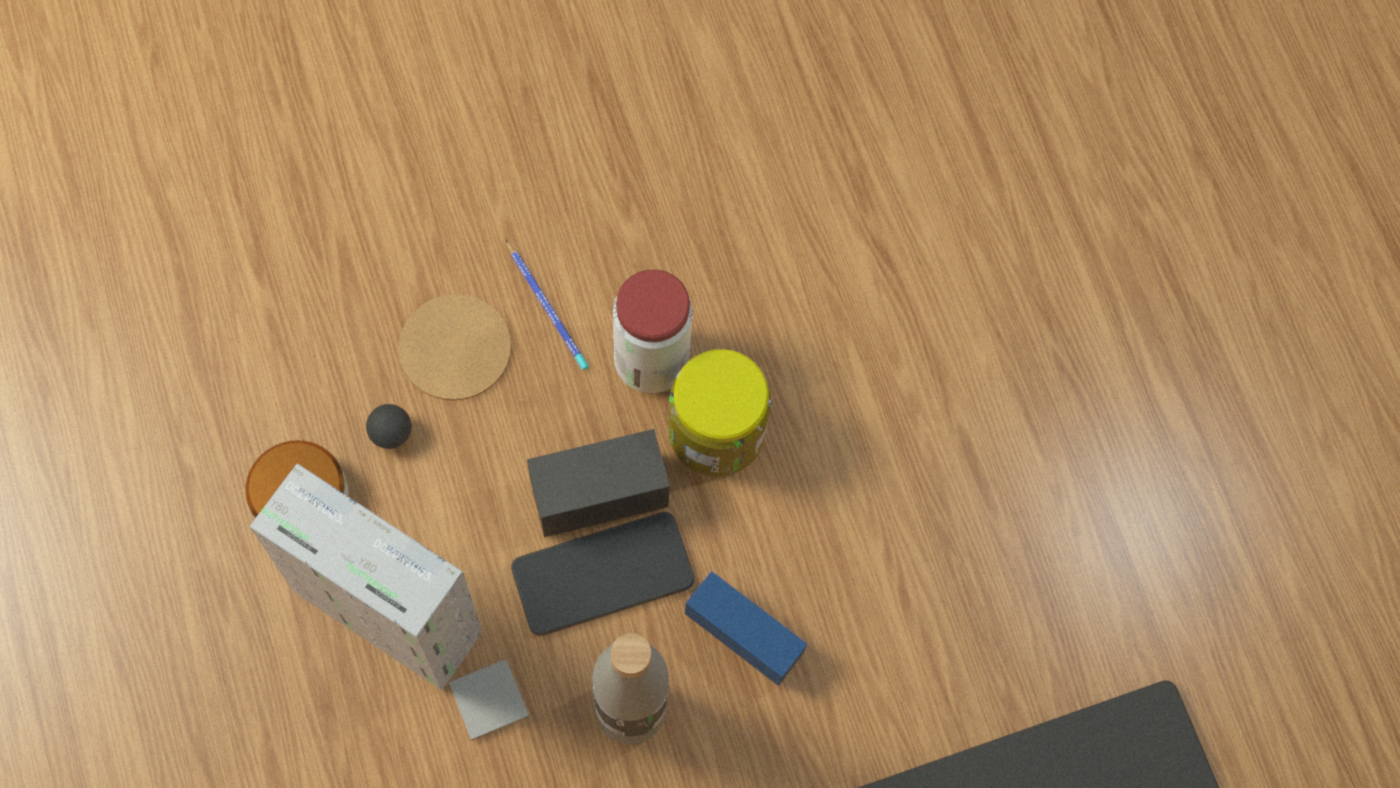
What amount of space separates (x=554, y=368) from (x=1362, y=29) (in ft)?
2.794

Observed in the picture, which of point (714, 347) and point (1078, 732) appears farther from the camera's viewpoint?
point (714, 347)

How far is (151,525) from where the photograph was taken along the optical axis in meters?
1.749

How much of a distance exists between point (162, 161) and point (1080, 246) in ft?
2.800

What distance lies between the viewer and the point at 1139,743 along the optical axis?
5.588ft

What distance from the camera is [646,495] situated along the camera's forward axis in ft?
5.633

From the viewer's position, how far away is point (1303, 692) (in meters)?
1.734

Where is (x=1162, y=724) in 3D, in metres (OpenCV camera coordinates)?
(0.393, 0.281, 1.709)

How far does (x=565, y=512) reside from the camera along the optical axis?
5.581 ft

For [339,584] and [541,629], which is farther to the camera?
[541,629]

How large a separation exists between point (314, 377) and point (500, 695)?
1.102 feet

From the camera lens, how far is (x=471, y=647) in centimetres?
172.1

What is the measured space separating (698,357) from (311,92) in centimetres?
48.0

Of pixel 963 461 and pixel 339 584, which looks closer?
pixel 339 584

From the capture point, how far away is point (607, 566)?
1742mm

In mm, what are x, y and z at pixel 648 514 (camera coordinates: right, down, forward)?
(-45, 106, 1767)

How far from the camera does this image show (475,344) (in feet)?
5.937
